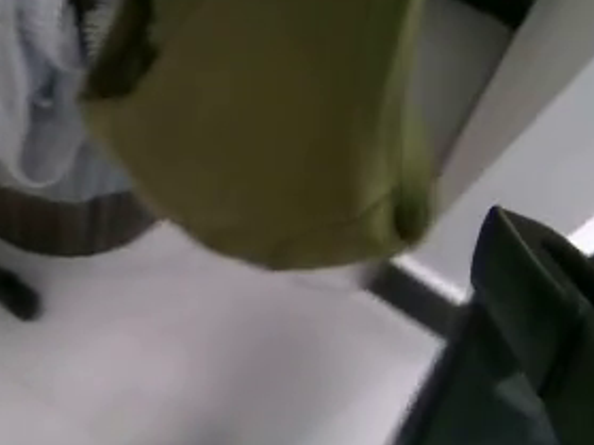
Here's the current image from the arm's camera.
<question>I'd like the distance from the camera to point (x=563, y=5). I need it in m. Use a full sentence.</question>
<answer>Point (x=563, y=5) is at a depth of 1.102 metres.</answer>
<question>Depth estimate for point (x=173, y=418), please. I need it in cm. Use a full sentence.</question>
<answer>The range from the camera to point (x=173, y=418) is 86.2 centimetres.</answer>
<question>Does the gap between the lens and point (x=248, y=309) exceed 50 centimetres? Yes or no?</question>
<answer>yes</answer>
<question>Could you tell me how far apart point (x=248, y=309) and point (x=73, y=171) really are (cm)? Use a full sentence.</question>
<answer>The vector from point (x=248, y=309) to point (x=73, y=171) has a length of 35.5 centimetres.</answer>
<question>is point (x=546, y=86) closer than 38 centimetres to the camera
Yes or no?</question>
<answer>no</answer>
